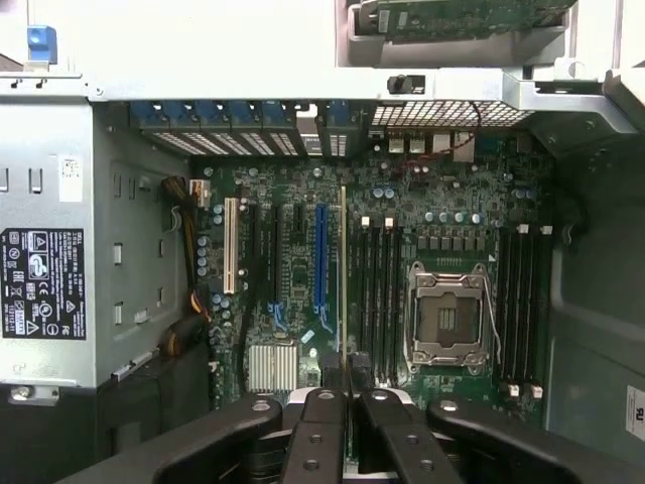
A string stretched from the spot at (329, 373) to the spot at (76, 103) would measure 20.3 cm.
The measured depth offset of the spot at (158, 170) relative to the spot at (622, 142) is 6.3 cm.
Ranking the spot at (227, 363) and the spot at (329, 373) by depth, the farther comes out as the spot at (227, 363).
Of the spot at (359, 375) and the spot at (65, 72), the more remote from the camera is the spot at (65, 72).
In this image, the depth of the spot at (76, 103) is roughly 21.8 cm.
